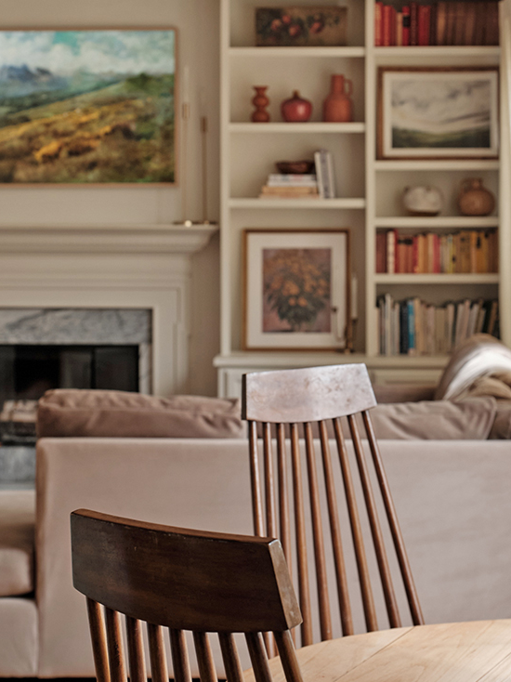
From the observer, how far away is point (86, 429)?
3.60 m

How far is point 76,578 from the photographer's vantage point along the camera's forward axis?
118 cm

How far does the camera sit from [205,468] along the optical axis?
11.5 ft

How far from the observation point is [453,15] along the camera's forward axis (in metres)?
6.33

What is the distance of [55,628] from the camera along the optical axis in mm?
3648

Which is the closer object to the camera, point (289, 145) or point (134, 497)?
point (134, 497)

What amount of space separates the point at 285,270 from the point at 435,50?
1353 millimetres

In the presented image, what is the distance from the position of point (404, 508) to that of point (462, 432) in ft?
0.89

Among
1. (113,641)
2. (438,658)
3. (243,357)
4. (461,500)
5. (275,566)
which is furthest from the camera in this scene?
(243,357)

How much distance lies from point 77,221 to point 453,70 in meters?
2.12

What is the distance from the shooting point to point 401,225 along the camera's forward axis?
6446 mm

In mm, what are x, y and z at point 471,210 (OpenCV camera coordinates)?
(1100, -665, 6386)

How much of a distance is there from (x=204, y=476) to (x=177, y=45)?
3620 mm

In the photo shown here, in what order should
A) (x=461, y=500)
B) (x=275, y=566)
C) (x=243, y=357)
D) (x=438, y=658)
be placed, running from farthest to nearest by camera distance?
(x=243, y=357)
(x=461, y=500)
(x=438, y=658)
(x=275, y=566)

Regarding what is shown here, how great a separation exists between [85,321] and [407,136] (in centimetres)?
195

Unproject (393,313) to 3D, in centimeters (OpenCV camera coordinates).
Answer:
(71, -14, 647)

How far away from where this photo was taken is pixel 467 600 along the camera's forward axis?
3.50m

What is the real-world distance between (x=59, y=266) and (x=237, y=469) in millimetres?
3359

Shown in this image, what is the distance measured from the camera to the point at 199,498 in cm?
352

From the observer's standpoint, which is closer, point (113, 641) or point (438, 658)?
point (113, 641)

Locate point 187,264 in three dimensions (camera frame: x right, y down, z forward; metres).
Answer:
(-0.36, -0.41, 6.66)

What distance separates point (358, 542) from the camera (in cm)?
216
